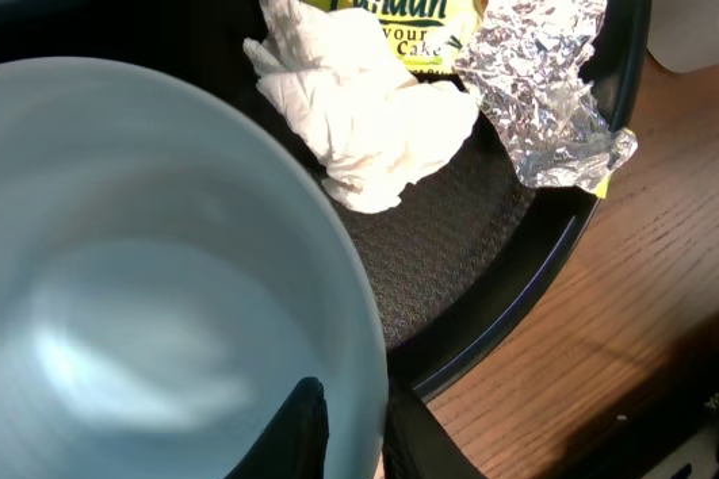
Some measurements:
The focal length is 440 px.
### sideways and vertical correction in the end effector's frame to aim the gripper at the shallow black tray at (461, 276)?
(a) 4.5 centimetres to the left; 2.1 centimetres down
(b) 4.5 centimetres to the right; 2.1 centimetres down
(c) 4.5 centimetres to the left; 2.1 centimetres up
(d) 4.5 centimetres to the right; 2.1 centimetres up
b

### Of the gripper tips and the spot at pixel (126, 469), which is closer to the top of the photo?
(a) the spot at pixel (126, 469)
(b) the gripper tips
b

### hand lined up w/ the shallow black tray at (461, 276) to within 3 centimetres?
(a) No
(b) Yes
a

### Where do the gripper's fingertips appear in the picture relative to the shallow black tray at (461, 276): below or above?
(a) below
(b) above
a

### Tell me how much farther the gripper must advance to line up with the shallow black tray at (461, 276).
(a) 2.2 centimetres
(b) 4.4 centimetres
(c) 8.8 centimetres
c

